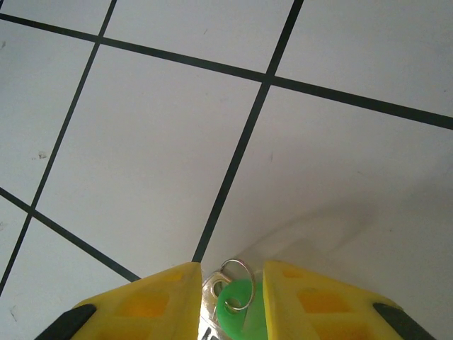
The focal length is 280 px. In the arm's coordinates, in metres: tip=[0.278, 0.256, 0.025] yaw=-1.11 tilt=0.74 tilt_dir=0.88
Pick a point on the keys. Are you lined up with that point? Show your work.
Keys: pixel (235, 313)
Spot straight below the gripper: (245, 270)
Gap right in the image ≈ -0.005 m
Gap up in the image ≈ -0.017 m
Image right, in the arm's axes = (cos(yaw), sin(yaw)) = (cos(-1.11), sin(-1.11)) = (0.445, -0.896)
Image up, in the arm's axes = (-sin(yaw), cos(yaw)) = (0.896, 0.445)
Move = gap right * image right + gap up * image up = -0.005 * (0.445, -0.896) + (-0.017) * (0.896, 0.445) = (-0.017, -0.003) m
Target = tip + move = (0.278, 0.256) + (-0.017, -0.003) = (0.261, 0.253) m
Distance to move = sqrt((-0.017)^2 + (-0.003)^2) = 0.017 m
Lined up (within 0.02 m)? 0.017 < 0.02, so yes
